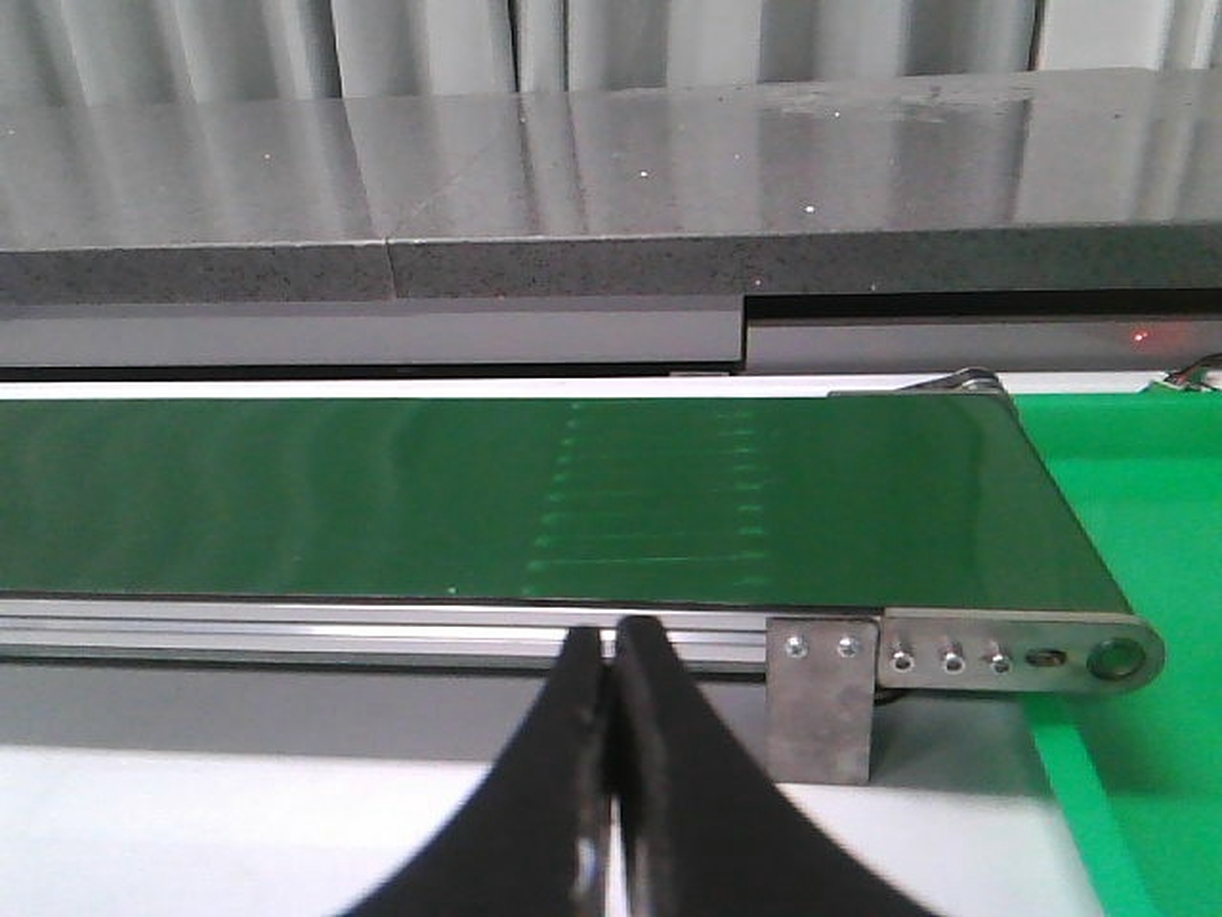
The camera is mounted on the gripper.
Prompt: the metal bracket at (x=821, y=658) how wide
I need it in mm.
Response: 33 mm

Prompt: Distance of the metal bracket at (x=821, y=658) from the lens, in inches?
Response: 11.6 in

